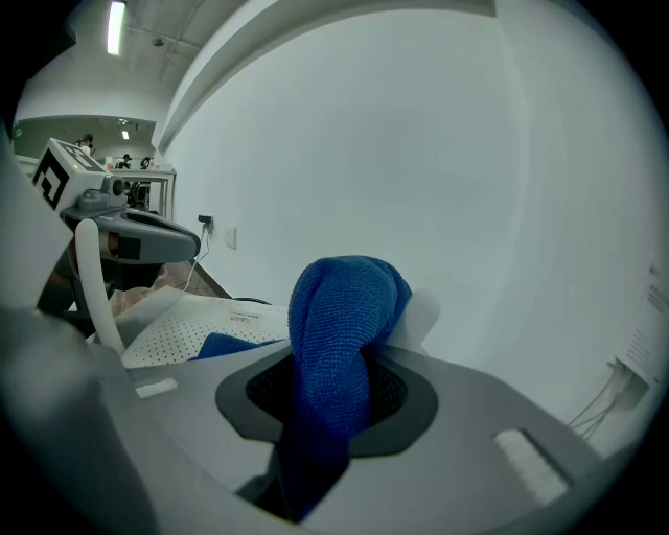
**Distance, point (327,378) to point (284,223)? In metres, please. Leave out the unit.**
0.443

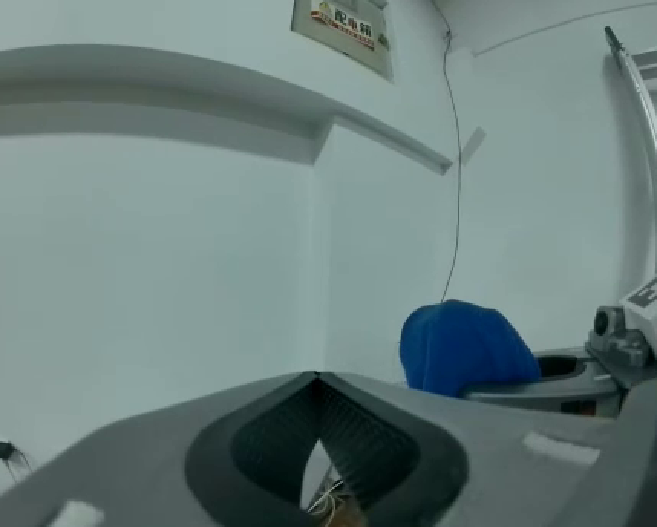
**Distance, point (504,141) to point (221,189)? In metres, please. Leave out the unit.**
1.181

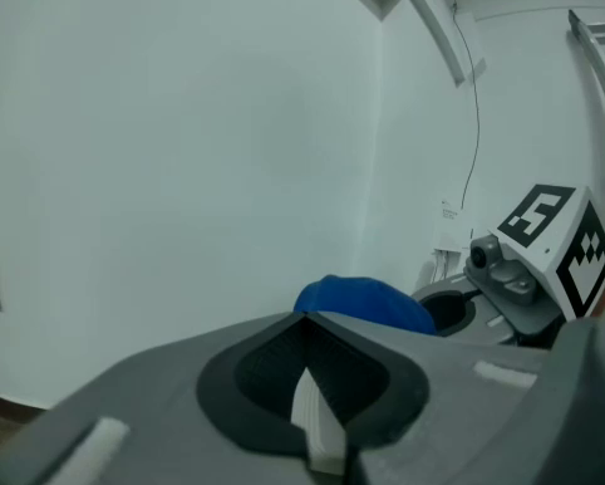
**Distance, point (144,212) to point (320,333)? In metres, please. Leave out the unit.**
0.298

